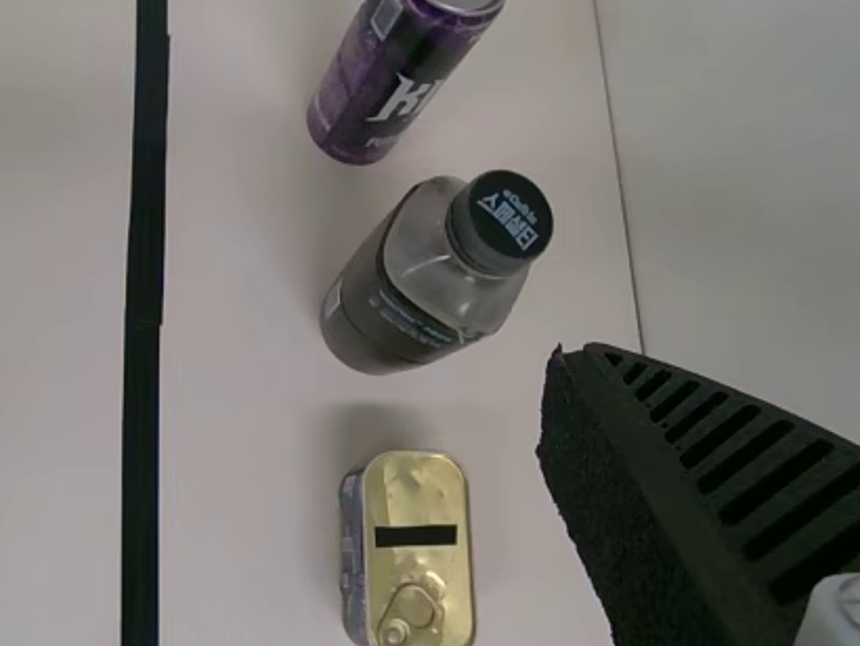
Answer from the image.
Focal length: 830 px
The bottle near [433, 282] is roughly 6.9 cm across.
